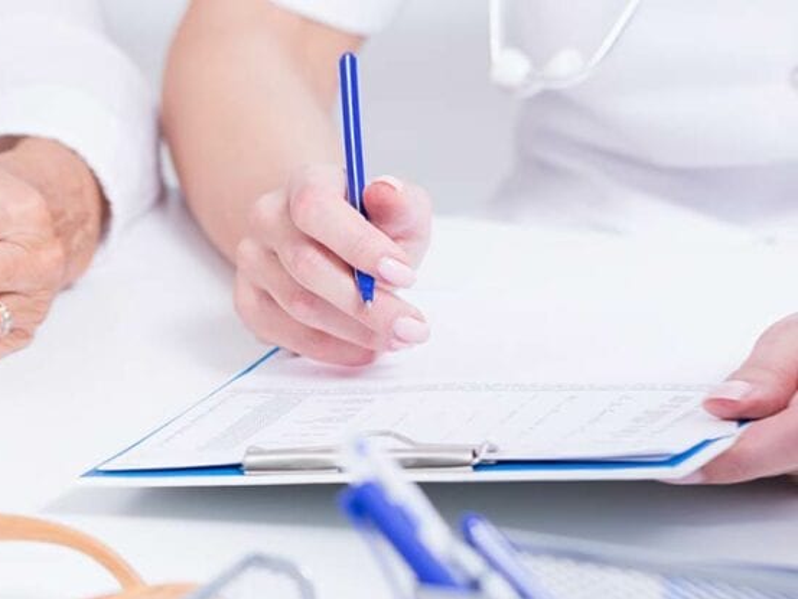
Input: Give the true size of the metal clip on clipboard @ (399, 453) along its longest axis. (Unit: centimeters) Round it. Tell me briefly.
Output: Approximately 9 cm.
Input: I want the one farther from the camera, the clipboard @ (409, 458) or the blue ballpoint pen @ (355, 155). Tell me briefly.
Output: I'd go with the blue ballpoint pen.
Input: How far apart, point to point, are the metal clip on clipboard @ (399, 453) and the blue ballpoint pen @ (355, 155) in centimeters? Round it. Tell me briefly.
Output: About 18 cm, straight-line.
